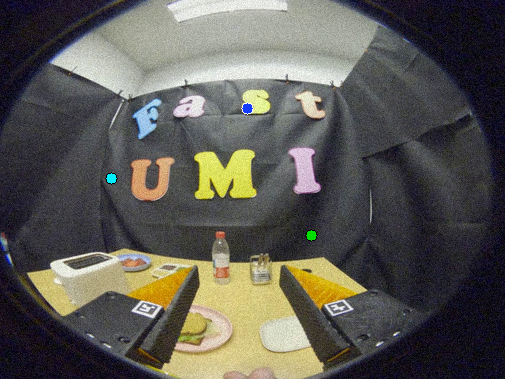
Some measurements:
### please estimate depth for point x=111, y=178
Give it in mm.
As far as I can tell, point x=111, y=178 is 851 mm from the camera.

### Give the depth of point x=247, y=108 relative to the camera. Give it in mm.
The range from the camera to point x=247, y=108 is 1029 mm.

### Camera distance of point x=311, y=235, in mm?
Point x=311, y=235 has a depth from the camera of 959 mm.

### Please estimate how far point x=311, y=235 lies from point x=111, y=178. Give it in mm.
The actual distance between point x=311, y=235 and point x=111, y=178 is close to 1384 mm.

